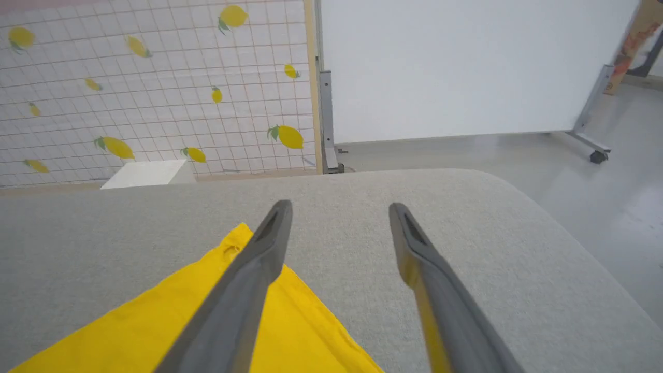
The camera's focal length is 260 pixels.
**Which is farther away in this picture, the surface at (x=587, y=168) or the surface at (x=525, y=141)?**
The surface at (x=525, y=141).

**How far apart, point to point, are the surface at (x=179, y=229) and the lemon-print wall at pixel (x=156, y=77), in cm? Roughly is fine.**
67 cm.

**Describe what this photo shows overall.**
Two dark gripper fingers reach over a grey surface, with a piece of yellow fabric lying at the lower left. Behind the surface are a white grid-patterned panel decorated with lemons and a large white board on a wheeled stand. A pale, smooth floor is visible on the right.

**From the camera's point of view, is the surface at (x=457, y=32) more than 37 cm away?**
Yes.

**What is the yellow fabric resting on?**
The yellow fabric is on the grey surface.

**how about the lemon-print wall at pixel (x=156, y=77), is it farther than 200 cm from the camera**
No.

